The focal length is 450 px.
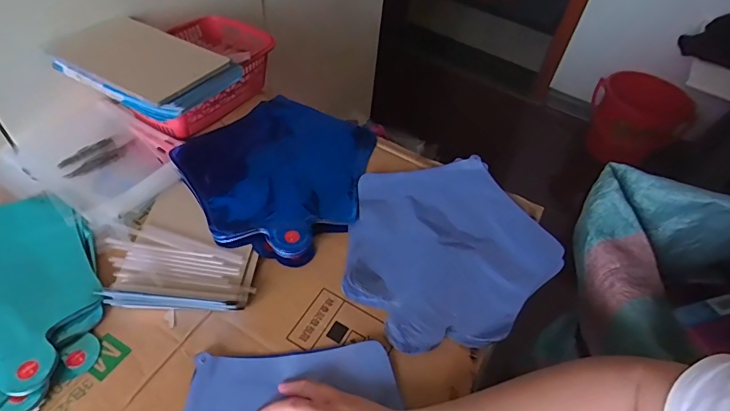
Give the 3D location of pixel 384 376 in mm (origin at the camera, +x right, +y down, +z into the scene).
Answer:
(18, 155, 402)

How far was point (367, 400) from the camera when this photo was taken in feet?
1.229

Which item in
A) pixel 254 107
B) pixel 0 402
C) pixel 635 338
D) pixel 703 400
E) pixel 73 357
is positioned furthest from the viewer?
pixel 254 107

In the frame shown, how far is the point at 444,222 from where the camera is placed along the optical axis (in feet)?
1.740

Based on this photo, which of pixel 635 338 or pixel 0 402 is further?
pixel 635 338

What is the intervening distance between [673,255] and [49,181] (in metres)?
0.800

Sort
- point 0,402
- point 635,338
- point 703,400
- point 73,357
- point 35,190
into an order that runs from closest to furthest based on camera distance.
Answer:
1. point 703,400
2. point 0,402
3. point 73,357
4. point 635,338
5. point 35,190

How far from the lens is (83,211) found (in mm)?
491

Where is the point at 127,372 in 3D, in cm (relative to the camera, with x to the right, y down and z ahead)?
(-20.8, 14.6, 39.0)

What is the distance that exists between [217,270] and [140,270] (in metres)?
0.076

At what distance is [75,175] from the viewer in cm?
52.5

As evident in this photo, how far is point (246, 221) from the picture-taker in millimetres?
488

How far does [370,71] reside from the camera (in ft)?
4.465

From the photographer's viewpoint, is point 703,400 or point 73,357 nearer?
point 703,400

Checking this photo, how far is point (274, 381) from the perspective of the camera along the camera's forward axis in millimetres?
394

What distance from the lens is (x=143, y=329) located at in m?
0.416

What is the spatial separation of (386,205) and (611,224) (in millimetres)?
282

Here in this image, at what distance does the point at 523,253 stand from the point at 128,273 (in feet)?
1.391

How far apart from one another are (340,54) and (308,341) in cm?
106.0

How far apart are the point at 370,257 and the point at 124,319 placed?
245mm

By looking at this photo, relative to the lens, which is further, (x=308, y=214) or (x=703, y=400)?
(x=308, y=214)

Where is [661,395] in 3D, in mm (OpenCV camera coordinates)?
(239, 154, 360)

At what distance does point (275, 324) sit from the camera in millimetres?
433
